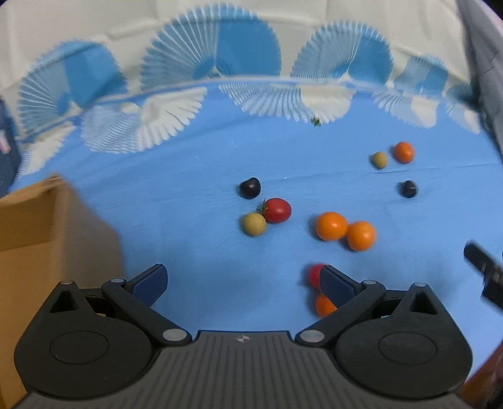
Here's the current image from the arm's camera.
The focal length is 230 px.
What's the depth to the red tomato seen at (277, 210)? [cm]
26.9 centimetres

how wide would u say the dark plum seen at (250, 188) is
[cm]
2.9 centimetres

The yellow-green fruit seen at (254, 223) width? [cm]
2.9 centimetres

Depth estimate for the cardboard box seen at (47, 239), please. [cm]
21.9 centimetres

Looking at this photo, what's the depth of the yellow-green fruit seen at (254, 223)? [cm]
26.3 centimetres

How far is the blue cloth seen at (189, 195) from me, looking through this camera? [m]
0.296 metres

